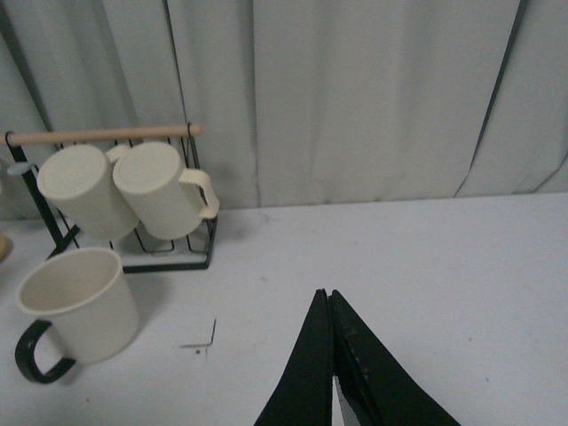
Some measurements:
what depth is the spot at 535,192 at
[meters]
0.630 m
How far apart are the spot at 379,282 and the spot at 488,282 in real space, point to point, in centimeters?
14.0 cm
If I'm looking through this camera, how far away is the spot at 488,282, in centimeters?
45.0 cm
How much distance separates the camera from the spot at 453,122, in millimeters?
513 mm
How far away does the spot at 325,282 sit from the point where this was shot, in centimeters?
45.6 cm
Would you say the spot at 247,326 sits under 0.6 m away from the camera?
yes
